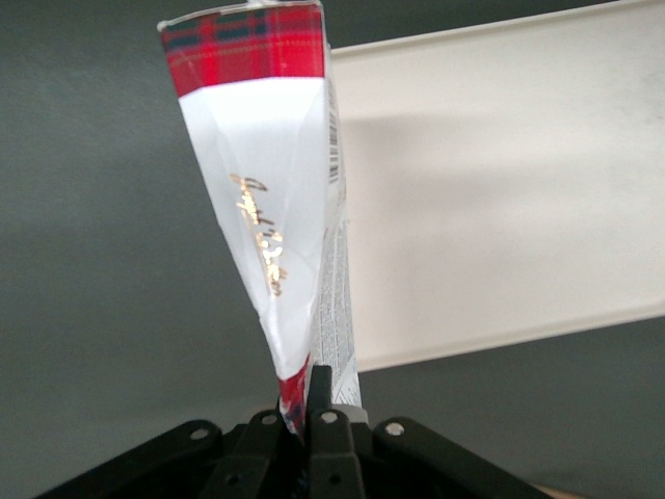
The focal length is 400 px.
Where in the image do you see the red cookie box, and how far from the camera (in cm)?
(265,187), 11.1 cm

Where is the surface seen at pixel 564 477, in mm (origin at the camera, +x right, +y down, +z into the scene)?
(247, 240, 432)

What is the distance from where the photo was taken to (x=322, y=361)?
0.15 m

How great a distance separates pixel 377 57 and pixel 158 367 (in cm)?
32.2

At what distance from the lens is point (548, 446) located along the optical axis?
0.42 m

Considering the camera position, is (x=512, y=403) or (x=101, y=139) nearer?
(x=101, y=139)

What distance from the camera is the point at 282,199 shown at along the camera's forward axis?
112 mm

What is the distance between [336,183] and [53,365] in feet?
1.19

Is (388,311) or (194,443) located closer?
(194,443)

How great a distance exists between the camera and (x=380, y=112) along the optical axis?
0.32m

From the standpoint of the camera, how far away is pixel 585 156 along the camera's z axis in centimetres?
33.5

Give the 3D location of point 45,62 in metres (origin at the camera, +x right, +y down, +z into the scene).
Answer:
(-0.210, -0.139, 0.290)

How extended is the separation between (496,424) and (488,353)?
0.08m

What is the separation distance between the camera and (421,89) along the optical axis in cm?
31.3

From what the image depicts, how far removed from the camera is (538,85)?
0.32 metres

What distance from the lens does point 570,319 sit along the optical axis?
0.38 m

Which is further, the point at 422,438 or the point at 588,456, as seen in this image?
the point at 588,456

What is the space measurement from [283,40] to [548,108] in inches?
11.46

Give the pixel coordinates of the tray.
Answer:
(499, 208)
